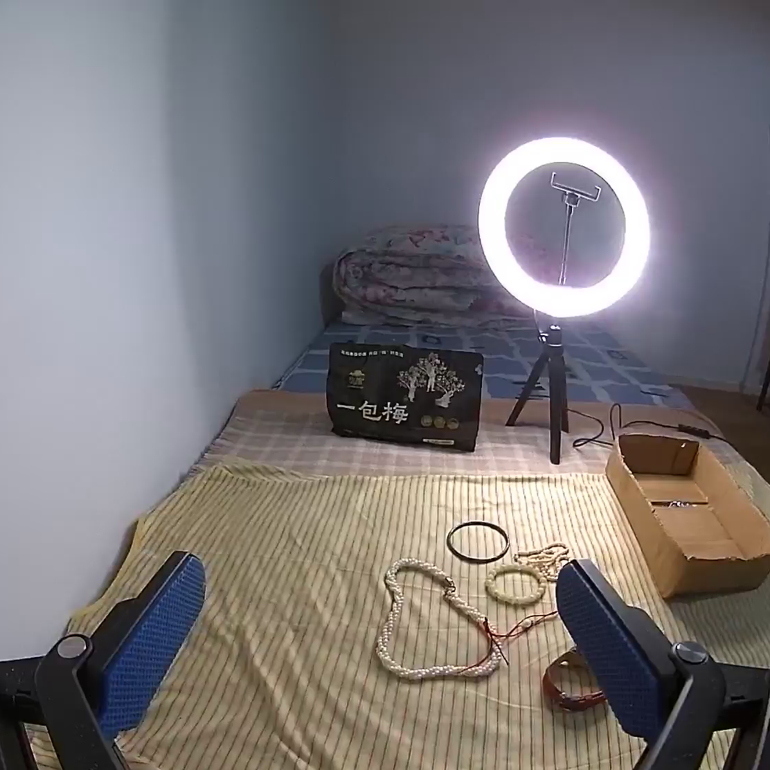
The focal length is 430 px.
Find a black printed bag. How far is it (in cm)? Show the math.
Location: (387, 392)
Edges: (327, 387), (480, 402)
Size in the image = sqrt((480 - 327)^2 + (402 - 387)^2) = 154 px
Physical size: about 23.5 cm
Depth = focal length * physical size / size in the image = 430 * 23.5 / 154 = 65.6 cm
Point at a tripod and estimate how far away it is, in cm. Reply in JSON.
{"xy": [548, 326], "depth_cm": 59.0}
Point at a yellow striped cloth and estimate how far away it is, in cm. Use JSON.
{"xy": [275, 720], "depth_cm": 27.8}
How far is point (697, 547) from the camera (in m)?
0.407
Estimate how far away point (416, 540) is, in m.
0.471
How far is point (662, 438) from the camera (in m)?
0.533
